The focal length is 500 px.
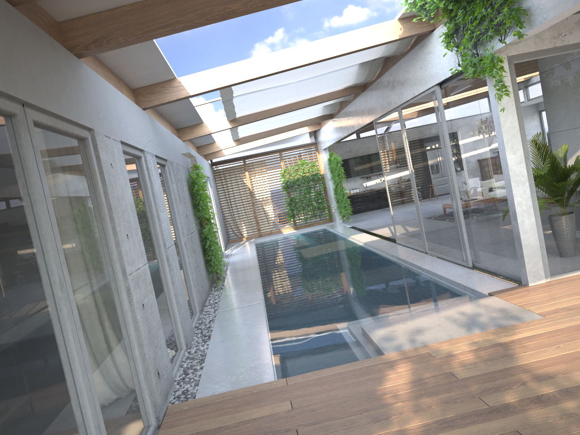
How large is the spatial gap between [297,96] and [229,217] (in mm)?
9679

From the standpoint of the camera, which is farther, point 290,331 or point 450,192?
point 450,192

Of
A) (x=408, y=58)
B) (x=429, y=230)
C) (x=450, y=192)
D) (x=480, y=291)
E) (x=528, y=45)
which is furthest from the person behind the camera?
(x=429, y=230)

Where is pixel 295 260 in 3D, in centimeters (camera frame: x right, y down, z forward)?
(13, 103, 1206)

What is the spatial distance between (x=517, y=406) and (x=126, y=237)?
3.26m

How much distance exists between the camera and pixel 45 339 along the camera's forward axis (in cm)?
258

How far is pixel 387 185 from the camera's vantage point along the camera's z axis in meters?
10.9

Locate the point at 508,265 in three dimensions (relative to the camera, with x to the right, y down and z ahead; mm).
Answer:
(2809, 623, 6462)

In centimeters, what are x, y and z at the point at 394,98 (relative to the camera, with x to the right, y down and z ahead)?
(191, -218, 919)

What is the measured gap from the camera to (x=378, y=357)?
4638 millimetres

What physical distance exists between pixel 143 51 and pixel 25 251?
10.9ft

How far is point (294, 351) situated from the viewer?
5.54 metres

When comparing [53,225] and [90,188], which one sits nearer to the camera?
[53,225]

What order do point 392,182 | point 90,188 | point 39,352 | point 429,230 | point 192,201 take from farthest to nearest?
point 392,182
point 192,201
point 429,230
point 90,188
point 39,352

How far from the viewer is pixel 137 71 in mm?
5906

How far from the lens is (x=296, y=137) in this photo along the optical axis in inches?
749

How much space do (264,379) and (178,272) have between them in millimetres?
2405

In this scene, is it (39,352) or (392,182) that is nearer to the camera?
(39,352)

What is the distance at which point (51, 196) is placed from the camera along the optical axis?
10.0ft

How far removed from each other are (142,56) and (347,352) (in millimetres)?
3826

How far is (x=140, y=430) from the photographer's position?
384 cm

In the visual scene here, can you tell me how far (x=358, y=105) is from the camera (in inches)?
466

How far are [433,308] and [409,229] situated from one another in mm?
4118
